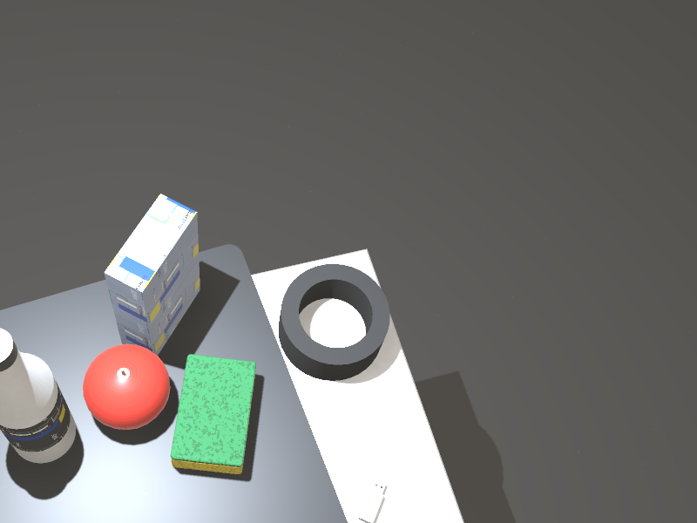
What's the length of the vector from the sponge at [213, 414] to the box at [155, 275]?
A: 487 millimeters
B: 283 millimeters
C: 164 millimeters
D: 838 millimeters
C
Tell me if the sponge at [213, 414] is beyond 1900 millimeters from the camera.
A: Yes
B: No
B
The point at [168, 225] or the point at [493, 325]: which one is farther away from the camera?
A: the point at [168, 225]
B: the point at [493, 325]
B
